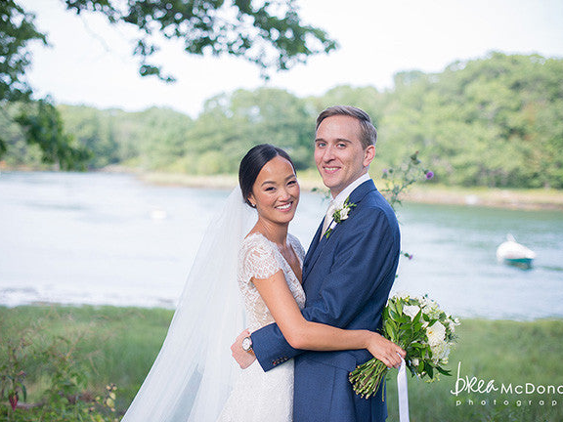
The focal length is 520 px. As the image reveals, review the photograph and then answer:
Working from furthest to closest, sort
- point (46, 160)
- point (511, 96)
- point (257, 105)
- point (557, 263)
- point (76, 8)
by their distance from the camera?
point (257, 105)
point (511, 96)
point (557, 263)
point (46, 160)
point (76, 8)

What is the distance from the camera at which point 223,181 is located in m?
55.6

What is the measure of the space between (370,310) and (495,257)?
91.8 ft

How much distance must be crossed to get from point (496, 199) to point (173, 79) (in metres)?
44.8

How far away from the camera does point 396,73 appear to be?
6524 centimetres

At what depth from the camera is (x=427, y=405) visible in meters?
5.13

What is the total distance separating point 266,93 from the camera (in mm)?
59323

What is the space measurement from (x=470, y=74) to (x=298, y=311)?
5531cm

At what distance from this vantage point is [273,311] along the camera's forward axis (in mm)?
2382

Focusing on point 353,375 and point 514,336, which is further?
point 514,336

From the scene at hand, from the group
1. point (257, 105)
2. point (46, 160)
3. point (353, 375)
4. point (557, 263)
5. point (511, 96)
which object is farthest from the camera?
point (257, 105)

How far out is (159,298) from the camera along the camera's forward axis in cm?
1413

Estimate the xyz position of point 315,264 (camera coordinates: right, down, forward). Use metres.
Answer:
(0.16, 0.26, 2.53)

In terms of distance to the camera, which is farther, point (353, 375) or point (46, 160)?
point (46, 160)

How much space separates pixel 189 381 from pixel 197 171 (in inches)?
2366

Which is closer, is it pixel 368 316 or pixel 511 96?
pixel 368 316

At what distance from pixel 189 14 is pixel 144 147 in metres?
66.9

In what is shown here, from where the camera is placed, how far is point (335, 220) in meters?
2.49

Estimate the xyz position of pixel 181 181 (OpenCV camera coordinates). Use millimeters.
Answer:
(-12797, -3806, 65990)

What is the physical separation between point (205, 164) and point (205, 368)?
188 feet

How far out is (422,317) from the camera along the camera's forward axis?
2.42 m

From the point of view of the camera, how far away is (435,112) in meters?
51.9

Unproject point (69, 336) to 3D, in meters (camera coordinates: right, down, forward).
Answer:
(-2.26, 1.34, 5.50)
